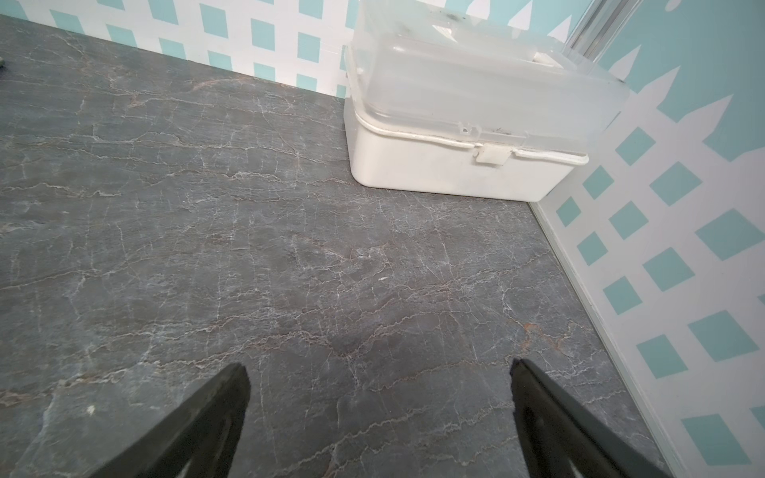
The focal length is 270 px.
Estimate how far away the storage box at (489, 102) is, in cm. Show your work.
Physical size ~ 25.6 cm
Edges: (349, 89), (616, 114)
Size in pixels = sqrt((616 - 349)**2 + (114 - 89)**2) = 268 px
Distance from the camera = focal length * physical size / size in pixels = 270 * 25.6 / 268 = 25.8 cm
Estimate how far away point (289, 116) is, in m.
0.33
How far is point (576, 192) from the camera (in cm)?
35.0
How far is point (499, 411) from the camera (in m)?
0.18
